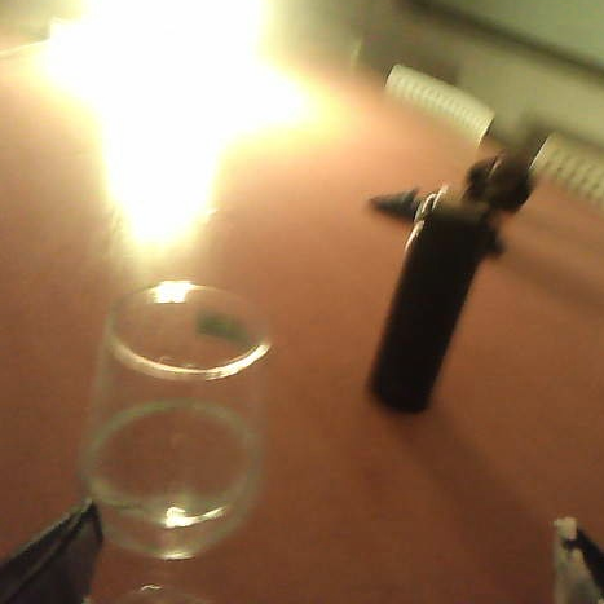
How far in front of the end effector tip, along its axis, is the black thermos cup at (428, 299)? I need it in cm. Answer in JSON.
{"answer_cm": 36.1}
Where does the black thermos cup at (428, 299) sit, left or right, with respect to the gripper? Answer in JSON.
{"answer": "right"}
